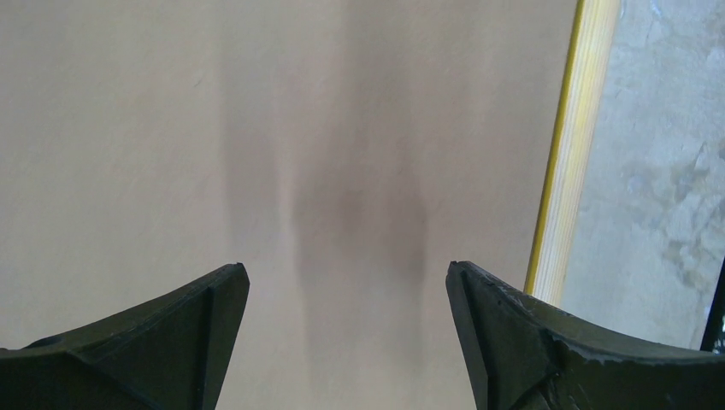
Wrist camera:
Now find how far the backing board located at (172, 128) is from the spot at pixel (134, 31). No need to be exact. 5 cm
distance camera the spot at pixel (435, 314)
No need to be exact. 19 cm
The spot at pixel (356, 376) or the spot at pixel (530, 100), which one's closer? the spot at pixel (530, 100)
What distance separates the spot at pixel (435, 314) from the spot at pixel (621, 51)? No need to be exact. 16 cm
